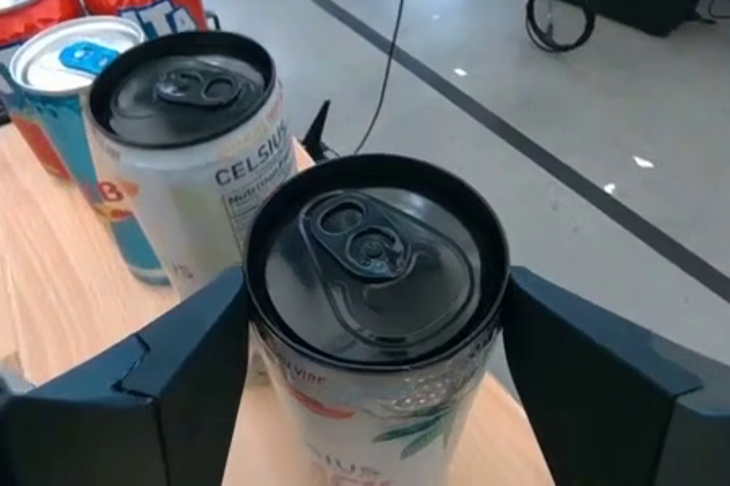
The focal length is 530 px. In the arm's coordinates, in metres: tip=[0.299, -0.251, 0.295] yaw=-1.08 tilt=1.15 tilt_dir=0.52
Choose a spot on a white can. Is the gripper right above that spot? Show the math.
White can: at (377, 250)
Going straight down, the gripper lands at: (381, 286)
Gap right in the image ≈ 0.000 m
Gap up in the image ≈ 0.006 m
Image right, in the arm's axes = (cos(yaw), sin(yaw)) = (cos(-1.08), sin(-1.08)) = (0.471, -0.882)
Image up, in the arm's axes = (-sin(yaw), cos(yaw)) = (0.882, 0.471)
Move = gap right · image right + gap up · image up = 0.000 · (0.471, -0.882) + 0.006 · (0.882, 0.471) = (0.005, 0.003) m
Goal = tip + move = (0.299, -0.251) + (0.005, 0.003) = (0.304, -0.248) m
Distance to move = √(0.005² + 0.003²) = 0.006 m
Lined up (within 0.02 m)? 0.006 < 0.02, so yes
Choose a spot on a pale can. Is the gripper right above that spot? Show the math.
Pale can: at (182, 132)
Going straight down, the gripper lands at: (381, 286)
Gap right in the image ≈ -0.051 m
Gap up in the image ≈ 0.051 m
Image right, in the arm's axes = (cos(yaw), sin(yaw)) = (cos(-1.08), sin(-1.08)) = (0.471, -0.882)
Image up, in the arm's axes = (-sin(yaw), cos(yaw)) = (0.882, 0.471)
Move = gap right · image right + gap up · image up = -0.051 · (0.471, -0.882) + 0.051 · (0.882, 0.471) = (0.021, 0.069) m
Goal = tip + move = (0.299, -0.251) + (0.021, 0.069) = (0.320, -0.182) m
Distance to move = √(0.021² + 0.069²) = 0.072 m
Lined up (within 0.02 m)? 0.072 ≥ 0.02, so no
